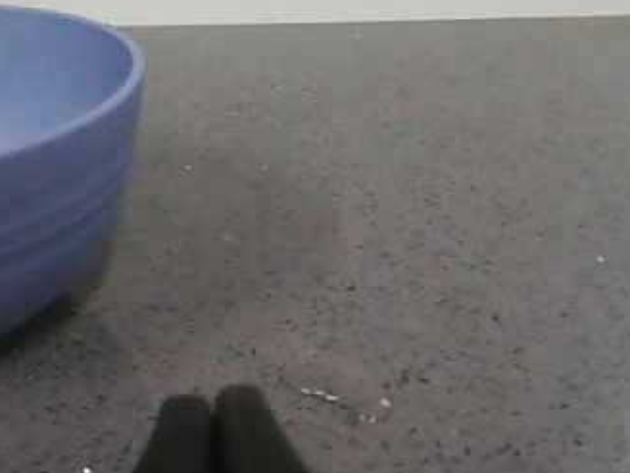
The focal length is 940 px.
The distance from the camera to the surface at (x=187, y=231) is 0.321 metres.
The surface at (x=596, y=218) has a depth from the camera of 0.341 metres.
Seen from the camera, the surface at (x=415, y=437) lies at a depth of 0.232 metres.
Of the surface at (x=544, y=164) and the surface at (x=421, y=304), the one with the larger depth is the surface at (x=544, y=164).
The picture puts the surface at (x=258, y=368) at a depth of 0.254 metres.
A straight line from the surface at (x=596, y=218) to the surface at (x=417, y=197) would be 0.061 metres long.
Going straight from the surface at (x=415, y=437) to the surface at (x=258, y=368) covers 0.046 metres.
